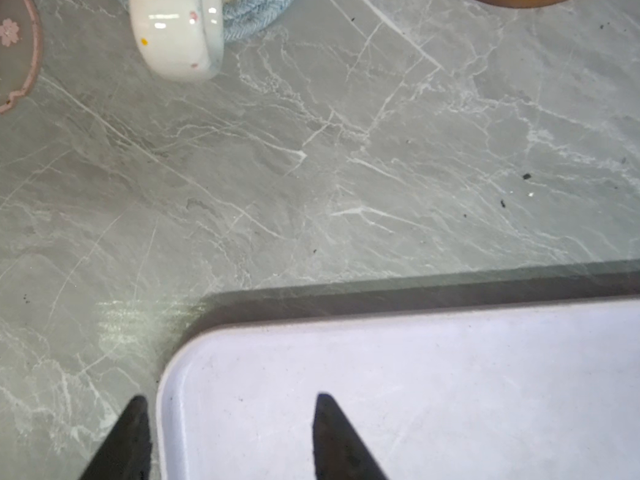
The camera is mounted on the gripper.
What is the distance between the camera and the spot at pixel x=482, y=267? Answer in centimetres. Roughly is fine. 20
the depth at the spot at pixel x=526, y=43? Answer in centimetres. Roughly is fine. 19
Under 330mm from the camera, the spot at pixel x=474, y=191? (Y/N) Y
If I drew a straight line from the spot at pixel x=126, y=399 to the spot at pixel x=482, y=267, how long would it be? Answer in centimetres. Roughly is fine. 17
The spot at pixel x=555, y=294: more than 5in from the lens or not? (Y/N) Y
